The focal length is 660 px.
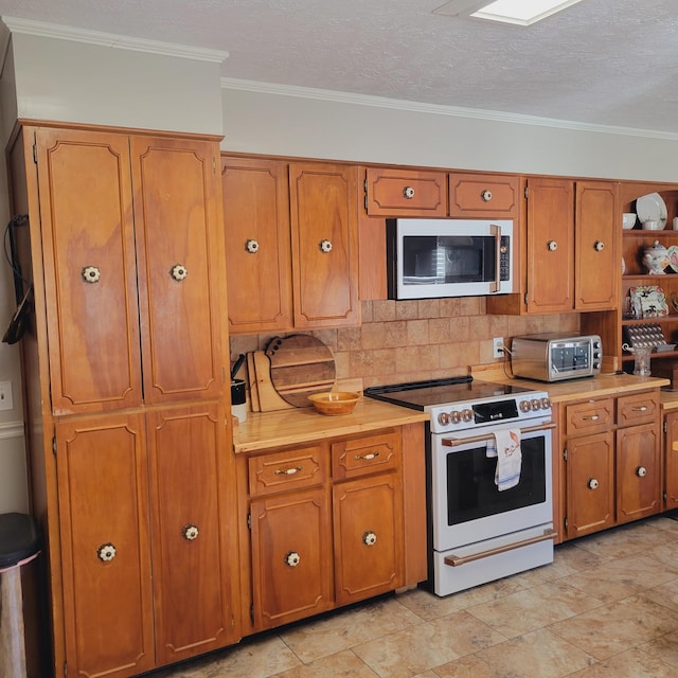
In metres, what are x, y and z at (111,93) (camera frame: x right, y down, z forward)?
(-0.82, -0.88, 2.38)

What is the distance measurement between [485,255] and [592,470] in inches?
54.6

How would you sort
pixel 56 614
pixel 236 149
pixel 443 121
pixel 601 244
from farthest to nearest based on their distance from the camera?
pixel 601 244
pixel 443 121
pixel 236 149
pixel 56 614

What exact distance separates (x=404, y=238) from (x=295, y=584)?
1.71m

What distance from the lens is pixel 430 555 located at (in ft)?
10.6

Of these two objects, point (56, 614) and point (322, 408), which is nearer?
point (56, 614)

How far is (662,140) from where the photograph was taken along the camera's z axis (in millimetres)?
4320

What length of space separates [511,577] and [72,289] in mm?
2538

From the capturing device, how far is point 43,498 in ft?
8.07

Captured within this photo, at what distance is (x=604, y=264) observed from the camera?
13.6 feet

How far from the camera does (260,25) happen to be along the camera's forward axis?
2320 millimetres

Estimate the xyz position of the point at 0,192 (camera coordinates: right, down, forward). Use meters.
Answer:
(-1.37, -0.60, 2.67)

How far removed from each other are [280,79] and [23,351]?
5.25ft

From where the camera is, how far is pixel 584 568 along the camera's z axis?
3504mm

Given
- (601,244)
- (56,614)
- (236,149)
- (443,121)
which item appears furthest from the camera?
(601,244)

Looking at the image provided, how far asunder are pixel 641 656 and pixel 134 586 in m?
2.06

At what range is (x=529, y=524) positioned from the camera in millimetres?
3434

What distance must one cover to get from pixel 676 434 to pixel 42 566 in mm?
3634

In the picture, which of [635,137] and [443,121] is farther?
[635,137]

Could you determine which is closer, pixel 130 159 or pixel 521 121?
pixel 130 159

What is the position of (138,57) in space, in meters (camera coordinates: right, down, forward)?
(-0.74, -1.04, 2.43)

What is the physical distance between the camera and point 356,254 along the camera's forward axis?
3.25 metres

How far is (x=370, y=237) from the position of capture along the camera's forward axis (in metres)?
3.29
